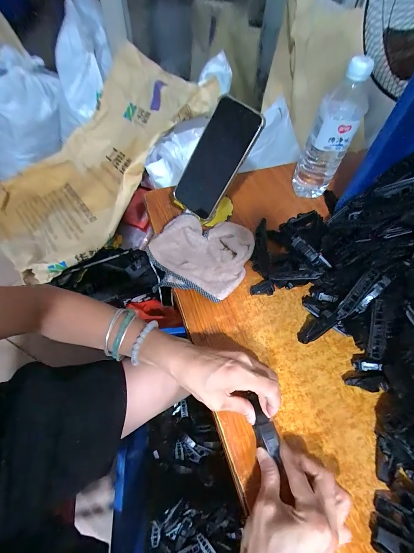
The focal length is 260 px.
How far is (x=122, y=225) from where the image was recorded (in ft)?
2.75

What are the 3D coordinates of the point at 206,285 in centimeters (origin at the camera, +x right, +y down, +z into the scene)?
(0.0, 1.2, 38.0)

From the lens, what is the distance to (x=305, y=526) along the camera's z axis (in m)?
0.21

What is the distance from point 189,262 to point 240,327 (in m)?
0.12

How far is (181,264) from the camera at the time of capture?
1.319 ft

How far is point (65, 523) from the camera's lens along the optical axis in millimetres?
365

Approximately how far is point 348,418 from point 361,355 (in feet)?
0.27

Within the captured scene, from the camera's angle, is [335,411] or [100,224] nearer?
[335,411]

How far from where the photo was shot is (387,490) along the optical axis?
275 millimetres

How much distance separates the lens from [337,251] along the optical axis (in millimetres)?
398

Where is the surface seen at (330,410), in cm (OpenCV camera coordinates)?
(15.0, 16.1, 31.5)

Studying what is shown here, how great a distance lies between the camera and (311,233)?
438 mm

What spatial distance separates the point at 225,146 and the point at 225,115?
0.06 m

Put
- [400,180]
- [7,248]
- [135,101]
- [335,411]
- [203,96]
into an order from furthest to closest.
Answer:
[135,101] > [7,248] > [203,96] > [400,180] > [335,411]

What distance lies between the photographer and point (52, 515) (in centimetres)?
36.6

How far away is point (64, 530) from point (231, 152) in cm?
61.7

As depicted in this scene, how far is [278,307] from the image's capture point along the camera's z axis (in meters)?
0.39

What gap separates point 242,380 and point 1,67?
140.8 centimetres

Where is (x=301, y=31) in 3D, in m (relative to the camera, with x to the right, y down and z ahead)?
(0.297, -0.765, 0.814)

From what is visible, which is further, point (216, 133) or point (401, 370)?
point (216, 133)

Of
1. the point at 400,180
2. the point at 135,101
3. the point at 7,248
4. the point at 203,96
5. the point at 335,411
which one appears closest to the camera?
the point at 335,411

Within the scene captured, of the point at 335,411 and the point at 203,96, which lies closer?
the point at 335,411

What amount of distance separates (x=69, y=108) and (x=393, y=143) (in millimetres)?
1048
